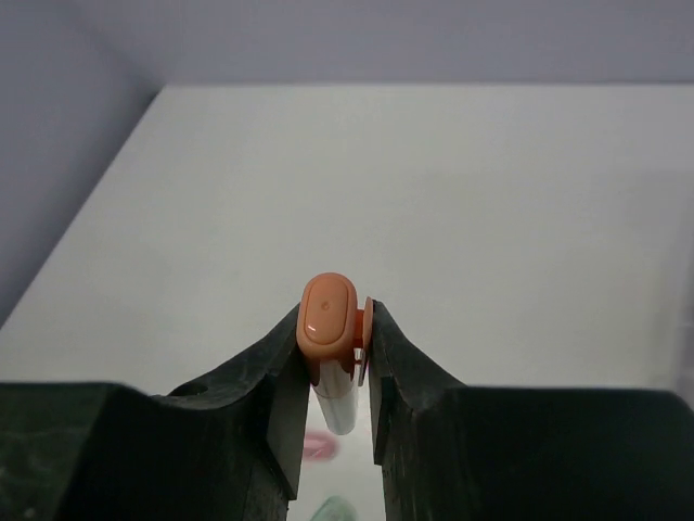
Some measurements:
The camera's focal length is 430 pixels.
Are the camera and the point at (18, 221) separated by more than 100 cm? no
Is the camera closer to the point at (165, 281) than to the point at (603, 123)? no
Is the point at (255, 450) more in the foreground than the point at (352, 51)? yes
For this image, determine the depth of the point at (135, 255). Give it in centimeters. 60.1 cm
So how far away from us is the point at (627, 278) in this picture? Give it in centimeters. 36.9 cm
The point at (352, 51) is how far from the point at (165, 281)? Give it in centimeters. 39.6 cm
